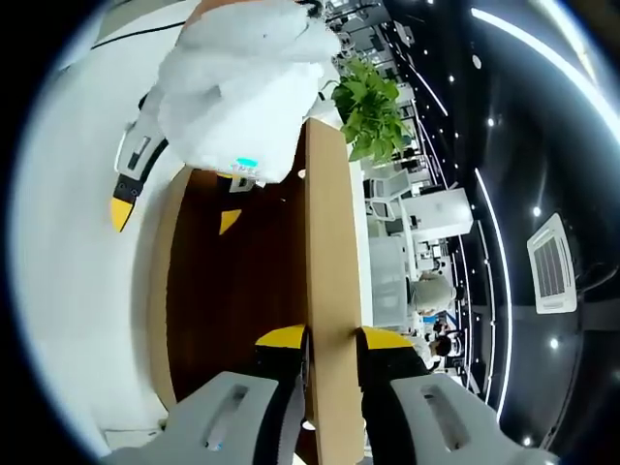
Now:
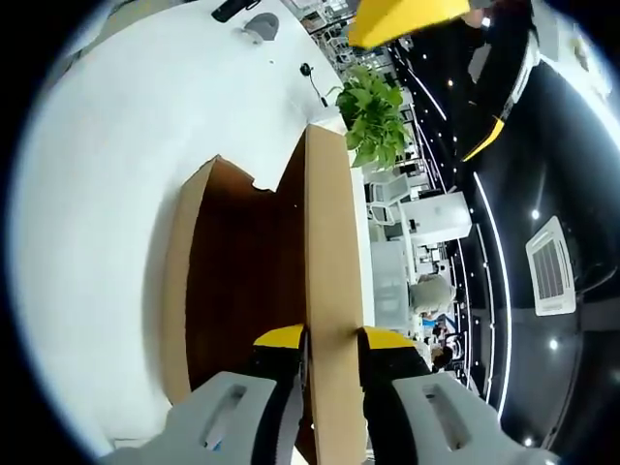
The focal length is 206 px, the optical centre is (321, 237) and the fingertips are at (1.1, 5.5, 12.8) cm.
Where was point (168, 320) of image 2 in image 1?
[152, 316]
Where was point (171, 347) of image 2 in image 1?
[156, 342]
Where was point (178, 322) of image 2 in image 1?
[161, 318]
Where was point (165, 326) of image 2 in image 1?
[150, 323]
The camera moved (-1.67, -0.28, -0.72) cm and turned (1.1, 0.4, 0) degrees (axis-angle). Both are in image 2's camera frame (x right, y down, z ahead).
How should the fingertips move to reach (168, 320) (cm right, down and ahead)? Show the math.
Same point in image 1: (152, 316)
Lens distortion: too large to triangulate
Depth ≈ 16.1 cm
Right of the camera ≈ -16.5 cm
Down from the camera ≈ 8.9 cm
Offset = (right, down, depth) - fingertips = (-16.5, 8.9, 16.1) - (1.1, 5.5, 12.8) = (-17.6, 3.4, 3.3) cm
If I closed now, would that point be between the fingertips? no
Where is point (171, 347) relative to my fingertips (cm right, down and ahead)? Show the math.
Same point in image 1: (156, 342)
Lens distortion: too large to triangulate
Depth ≈ 14.6 cm
Right of the camera ≈ -15.4 cm
Down from the camera ≈ 11.3 cm
Offset = (right, down, depth) - fingertips = (-15.4, 11.3, 14.6) - (1.1, 5.5, 12.8) = (-16.5, 5.8, 1.8) cm
If I closed now, would that point be between the fingertips? no
